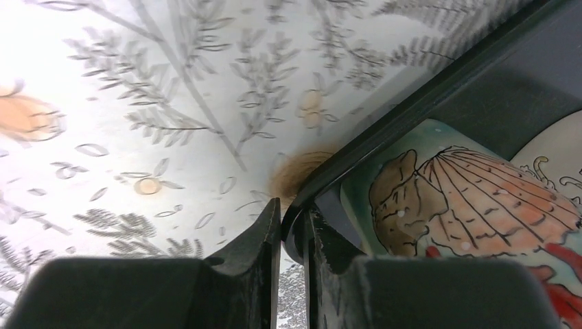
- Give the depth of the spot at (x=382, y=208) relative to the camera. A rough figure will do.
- approximately 13 centimetres
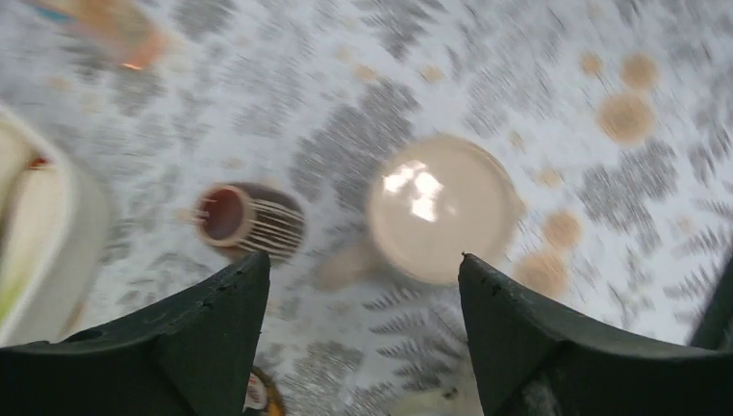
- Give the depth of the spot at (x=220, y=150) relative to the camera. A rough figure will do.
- approximately 37 centimetres
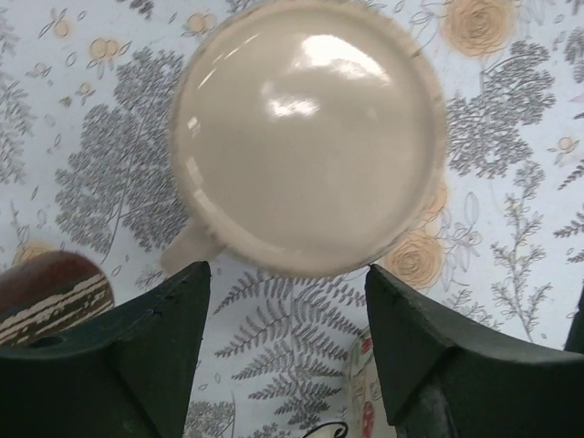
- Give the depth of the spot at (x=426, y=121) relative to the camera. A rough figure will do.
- approximately 10 centimetres
